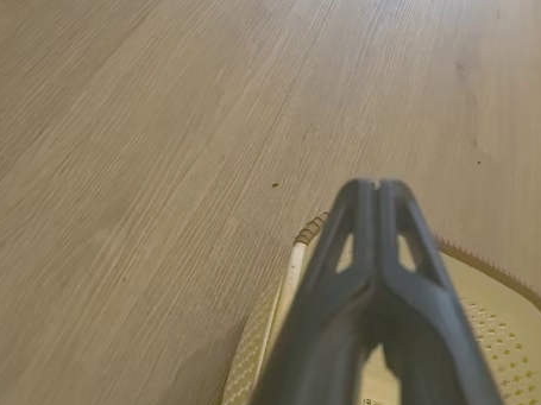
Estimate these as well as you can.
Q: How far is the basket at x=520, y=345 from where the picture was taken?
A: 56 cm from the camera.
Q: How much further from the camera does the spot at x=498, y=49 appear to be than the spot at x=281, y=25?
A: Estimated 23 cm.
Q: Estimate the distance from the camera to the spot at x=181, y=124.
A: Approximately 67 cm.
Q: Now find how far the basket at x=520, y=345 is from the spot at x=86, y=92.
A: Roughly 51 cm in a straight line.
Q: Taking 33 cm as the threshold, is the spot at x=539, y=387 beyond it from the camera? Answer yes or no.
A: yes
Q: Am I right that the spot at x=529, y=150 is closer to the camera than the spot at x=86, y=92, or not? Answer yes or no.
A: no
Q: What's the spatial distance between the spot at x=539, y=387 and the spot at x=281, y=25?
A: That's roughly 56 cm.
